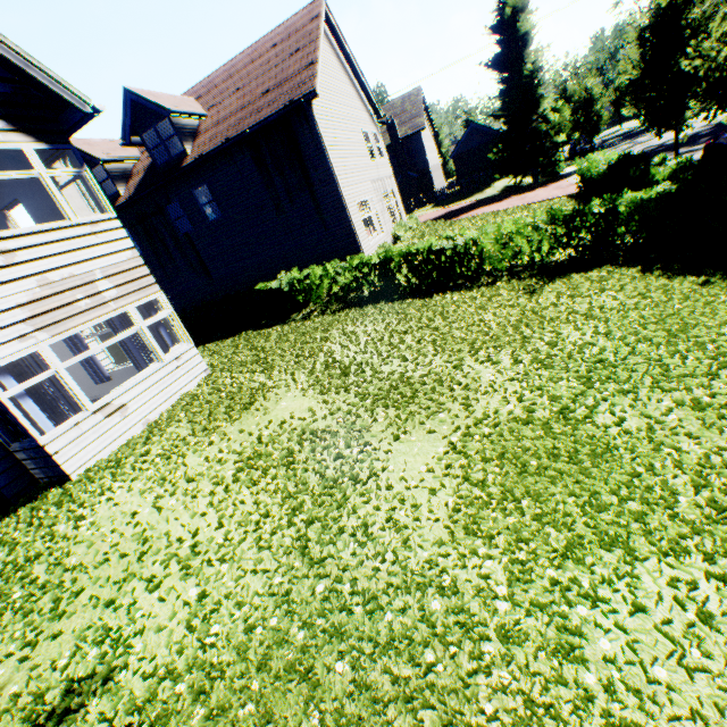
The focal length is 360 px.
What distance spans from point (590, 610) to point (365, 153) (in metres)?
21.0

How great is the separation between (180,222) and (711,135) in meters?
32.7

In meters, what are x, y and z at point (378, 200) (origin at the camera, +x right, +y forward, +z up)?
(0.84, 19.97, 8.95)

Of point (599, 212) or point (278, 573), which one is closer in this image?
point (278, 573)

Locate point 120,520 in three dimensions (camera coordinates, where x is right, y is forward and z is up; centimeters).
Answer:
(-373, 559, -242)

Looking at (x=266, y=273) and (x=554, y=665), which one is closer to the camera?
(x=554, y=665)

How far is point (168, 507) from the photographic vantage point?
18.5 feet

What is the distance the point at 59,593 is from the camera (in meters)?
4.61

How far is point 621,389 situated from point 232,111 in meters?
18.8

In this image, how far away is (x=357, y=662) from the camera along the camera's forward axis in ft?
10.0

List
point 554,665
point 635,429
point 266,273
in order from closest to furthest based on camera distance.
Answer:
point 554,665, point 635,429, point 266,273

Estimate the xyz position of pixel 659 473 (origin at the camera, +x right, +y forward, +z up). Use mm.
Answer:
(3242, 3982, -1201)

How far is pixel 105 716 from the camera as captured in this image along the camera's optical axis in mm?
3172

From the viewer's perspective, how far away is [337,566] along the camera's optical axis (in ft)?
12.8

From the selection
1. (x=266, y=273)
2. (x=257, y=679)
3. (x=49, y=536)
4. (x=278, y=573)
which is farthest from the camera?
(x=266, y=273)

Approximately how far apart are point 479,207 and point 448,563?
94.6ft

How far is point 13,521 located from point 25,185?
846 centimetres

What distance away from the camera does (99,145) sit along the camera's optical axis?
1870 cm

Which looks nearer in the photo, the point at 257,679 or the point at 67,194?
the point at 257,679

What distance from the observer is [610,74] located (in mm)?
66625

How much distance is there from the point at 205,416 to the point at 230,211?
1275 cm

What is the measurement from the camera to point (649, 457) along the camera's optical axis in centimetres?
414

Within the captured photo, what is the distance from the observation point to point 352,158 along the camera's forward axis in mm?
17422
